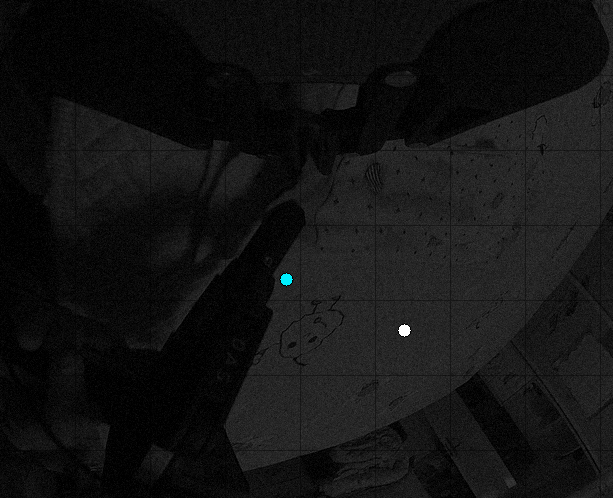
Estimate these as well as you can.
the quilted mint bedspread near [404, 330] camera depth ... 45.2 cm
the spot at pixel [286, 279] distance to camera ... 25.8 cm
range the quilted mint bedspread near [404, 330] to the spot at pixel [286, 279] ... 27.9 cm
